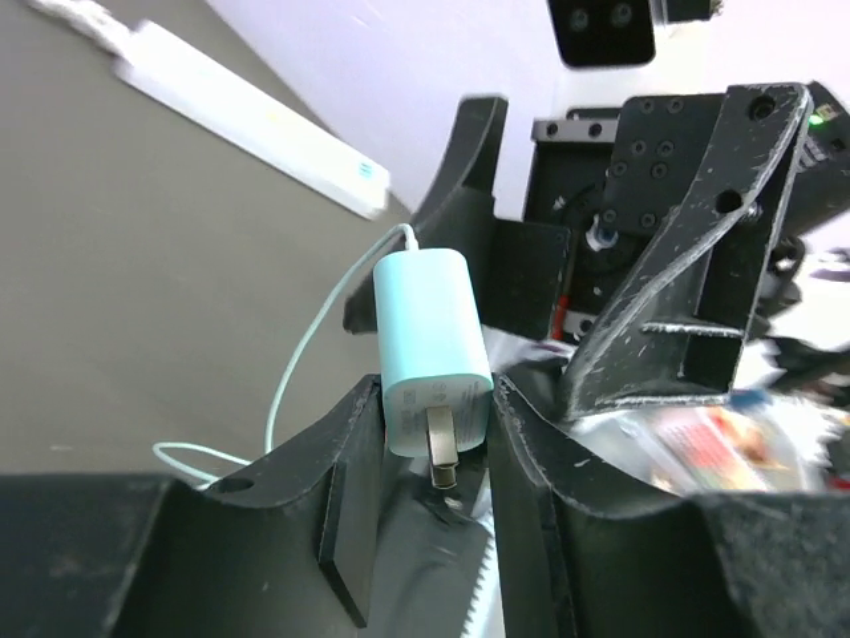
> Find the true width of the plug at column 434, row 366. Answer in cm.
2.6 centimetres.
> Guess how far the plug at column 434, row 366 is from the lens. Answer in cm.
12.4 centimetres.
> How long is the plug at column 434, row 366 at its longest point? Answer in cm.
6.5 centimetres.
